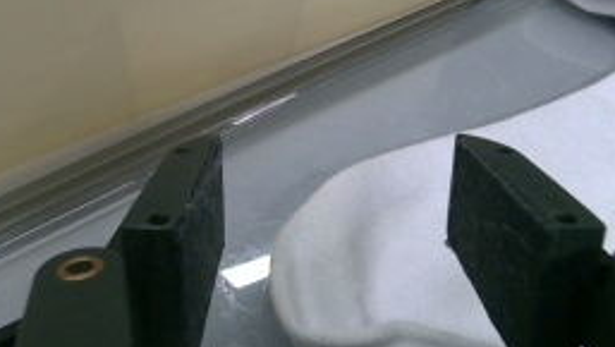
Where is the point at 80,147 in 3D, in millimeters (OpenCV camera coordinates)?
(-66, -8, 148)

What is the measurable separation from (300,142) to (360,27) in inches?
2.08

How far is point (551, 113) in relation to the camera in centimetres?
18.0

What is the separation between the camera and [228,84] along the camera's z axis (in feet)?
0.551

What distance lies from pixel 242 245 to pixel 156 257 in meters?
0.073

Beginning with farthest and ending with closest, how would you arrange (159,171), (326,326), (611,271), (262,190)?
(262,190)
(326,326)
(159,171)
(611,271)

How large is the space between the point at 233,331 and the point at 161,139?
61 millimetres

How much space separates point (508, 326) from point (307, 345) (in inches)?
1.86

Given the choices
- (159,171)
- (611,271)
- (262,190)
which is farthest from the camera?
(262,190)

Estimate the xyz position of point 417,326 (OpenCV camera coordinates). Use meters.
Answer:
(0.021, 0.029, 0.101)

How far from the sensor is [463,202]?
96 millimetres

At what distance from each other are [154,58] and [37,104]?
32 mm

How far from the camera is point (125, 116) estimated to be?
15.1cm

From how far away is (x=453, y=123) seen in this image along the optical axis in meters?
0.178

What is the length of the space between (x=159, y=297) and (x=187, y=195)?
0.016m

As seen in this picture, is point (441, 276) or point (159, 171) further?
point (441, 276)

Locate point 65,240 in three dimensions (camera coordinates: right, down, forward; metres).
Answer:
(-0.065, 0.018, 0.138)

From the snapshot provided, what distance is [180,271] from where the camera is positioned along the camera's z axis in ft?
0.239

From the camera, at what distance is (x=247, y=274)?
13.9cm

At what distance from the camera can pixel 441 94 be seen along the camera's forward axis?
185mm

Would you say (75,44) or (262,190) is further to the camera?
(262,190)

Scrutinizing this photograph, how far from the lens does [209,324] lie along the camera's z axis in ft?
0.431

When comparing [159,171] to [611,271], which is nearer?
[611,271]
